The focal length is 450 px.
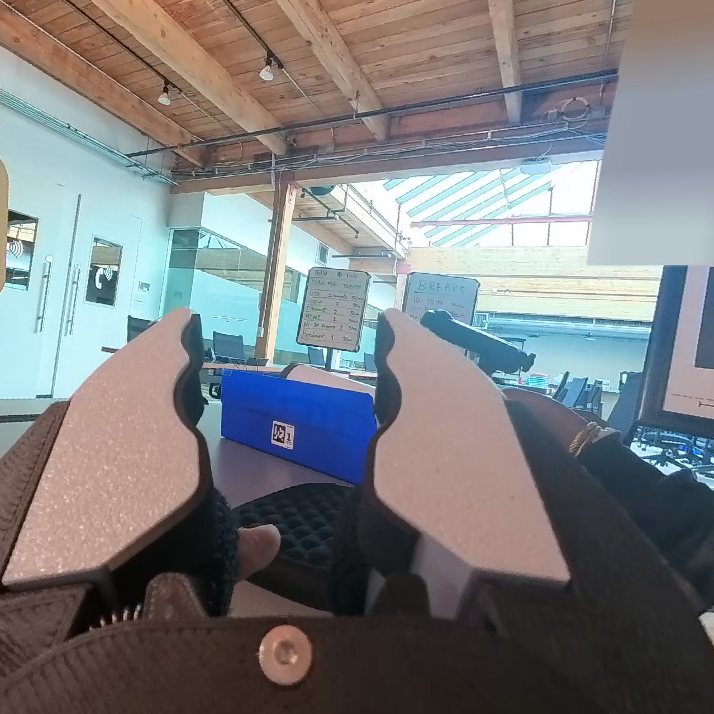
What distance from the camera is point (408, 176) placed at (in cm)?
476.0

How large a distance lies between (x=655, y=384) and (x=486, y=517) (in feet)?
2.144

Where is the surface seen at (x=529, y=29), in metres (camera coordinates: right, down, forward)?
(1.216, -2.409, 3.465)

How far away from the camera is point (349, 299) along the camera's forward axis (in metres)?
1.797

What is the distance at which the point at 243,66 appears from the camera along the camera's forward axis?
398.3cm

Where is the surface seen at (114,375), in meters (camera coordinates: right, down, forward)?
(-0.053, 0.004, 0.091)

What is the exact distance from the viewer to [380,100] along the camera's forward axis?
4.443 meters

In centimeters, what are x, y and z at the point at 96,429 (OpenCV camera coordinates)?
(-4.9, 1.4, 7.8)

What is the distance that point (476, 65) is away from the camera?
3886 millimetres

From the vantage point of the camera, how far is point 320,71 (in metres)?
3.997

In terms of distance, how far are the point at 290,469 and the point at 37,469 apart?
478mm

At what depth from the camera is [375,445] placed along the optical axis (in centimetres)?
8.2

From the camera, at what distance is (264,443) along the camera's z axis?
0.594 metres

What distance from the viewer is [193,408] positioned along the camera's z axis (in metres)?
0.099

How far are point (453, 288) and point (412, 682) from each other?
5.552ft
